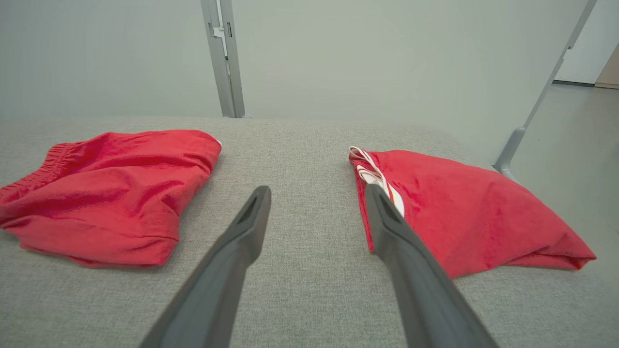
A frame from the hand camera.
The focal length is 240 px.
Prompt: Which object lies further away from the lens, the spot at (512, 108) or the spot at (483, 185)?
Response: spot at (512, 108)

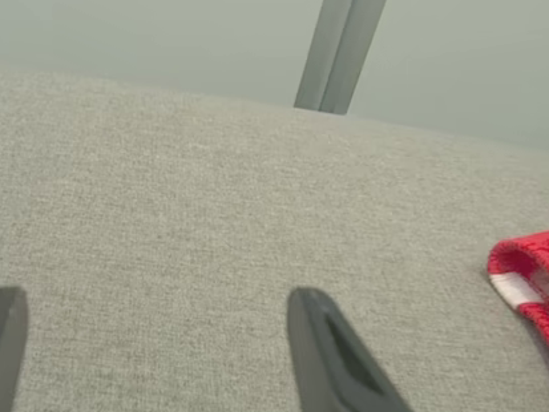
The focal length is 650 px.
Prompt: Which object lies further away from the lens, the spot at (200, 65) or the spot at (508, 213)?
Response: spot at (200, 65)

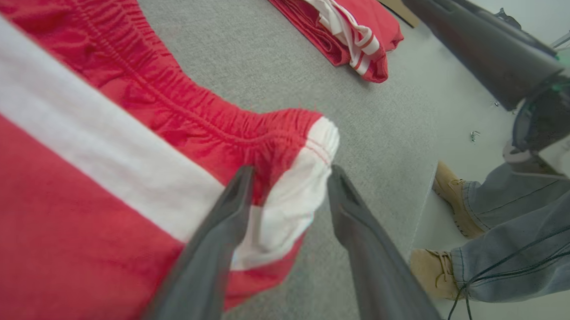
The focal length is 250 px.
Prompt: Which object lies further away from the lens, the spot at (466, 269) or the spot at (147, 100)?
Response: spot at (466, 269)

